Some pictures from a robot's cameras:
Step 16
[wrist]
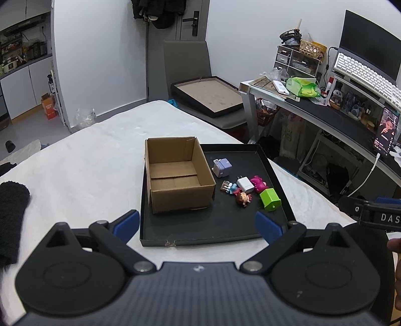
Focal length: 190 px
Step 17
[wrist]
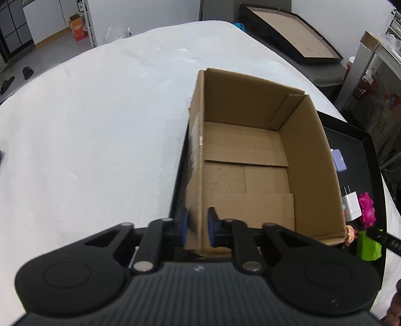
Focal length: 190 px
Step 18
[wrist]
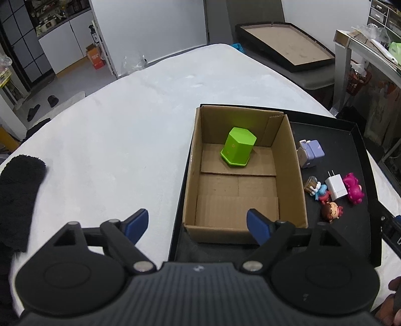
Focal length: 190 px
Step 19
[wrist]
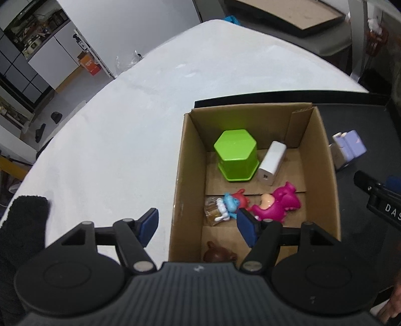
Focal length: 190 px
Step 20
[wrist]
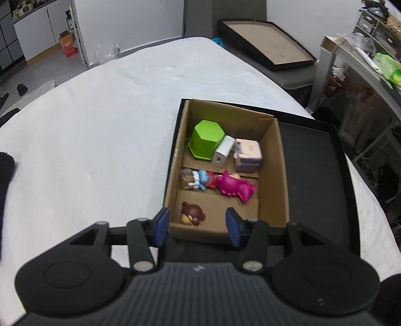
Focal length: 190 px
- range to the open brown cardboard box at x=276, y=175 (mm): 258
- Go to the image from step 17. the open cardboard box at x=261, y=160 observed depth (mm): 250
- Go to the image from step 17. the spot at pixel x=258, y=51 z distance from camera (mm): 419
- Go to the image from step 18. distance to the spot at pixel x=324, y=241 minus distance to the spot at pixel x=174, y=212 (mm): -234
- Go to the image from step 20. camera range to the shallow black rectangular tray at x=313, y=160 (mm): 365
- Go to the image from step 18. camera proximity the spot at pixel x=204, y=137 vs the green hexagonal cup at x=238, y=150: green hexagonal cup at x=238, y=150
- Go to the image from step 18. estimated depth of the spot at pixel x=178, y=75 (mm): 541
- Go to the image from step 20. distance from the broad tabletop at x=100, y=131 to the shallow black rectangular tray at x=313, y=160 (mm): 482
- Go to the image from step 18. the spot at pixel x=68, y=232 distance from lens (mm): 76
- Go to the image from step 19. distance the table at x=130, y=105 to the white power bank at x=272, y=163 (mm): 356
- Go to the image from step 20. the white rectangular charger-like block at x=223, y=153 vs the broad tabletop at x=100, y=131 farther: broad tabletop
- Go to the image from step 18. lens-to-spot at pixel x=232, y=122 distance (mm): 314
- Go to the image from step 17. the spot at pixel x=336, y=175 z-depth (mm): 154
